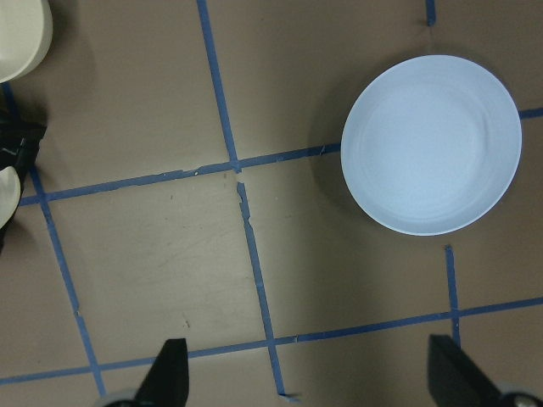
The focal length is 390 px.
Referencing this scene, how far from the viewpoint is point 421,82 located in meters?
0.435

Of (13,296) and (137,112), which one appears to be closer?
(137,112)

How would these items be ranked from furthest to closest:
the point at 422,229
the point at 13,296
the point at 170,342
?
the point at 13,296 > the point at 422,229 > the point at 170,342

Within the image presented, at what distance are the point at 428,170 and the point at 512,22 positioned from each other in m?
0.180

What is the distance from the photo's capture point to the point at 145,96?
447 mm

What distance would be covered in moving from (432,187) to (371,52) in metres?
0.171

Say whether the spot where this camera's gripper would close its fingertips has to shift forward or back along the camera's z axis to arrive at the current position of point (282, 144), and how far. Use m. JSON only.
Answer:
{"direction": "forward", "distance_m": 0.299}

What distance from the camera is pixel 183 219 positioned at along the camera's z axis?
0.480 metres

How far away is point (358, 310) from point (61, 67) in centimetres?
45.9

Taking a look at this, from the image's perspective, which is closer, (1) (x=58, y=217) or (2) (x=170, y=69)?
(2) (x=170, y=69)

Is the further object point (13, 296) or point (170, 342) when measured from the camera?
point (13, 296)

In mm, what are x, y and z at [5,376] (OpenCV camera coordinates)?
(-369, 237, 533)

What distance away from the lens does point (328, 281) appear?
0.498m

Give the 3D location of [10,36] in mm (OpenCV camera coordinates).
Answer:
(-289, -181, 425)

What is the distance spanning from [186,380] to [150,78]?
1.238 ft

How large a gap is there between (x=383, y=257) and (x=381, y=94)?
197 millimetres

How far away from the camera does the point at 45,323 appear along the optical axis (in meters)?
0.514

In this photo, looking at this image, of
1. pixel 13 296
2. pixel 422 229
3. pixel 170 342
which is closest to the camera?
pixel 170 342

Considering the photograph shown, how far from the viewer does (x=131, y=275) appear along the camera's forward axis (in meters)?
0.498

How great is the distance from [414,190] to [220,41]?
28.1 centimetres

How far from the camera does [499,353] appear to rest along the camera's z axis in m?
0.520

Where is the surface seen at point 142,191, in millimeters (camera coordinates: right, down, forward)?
(-160, -14, 473)

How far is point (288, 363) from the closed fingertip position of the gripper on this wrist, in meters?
0.397

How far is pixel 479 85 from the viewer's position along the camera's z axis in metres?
0.427

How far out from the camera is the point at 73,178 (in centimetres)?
46.9

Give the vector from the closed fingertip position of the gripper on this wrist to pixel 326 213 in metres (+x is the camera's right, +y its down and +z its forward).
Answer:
(0.050, -0.046, 0.318)

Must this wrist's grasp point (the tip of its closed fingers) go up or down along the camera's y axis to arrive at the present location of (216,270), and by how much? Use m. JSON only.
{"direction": "down", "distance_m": 0.027}
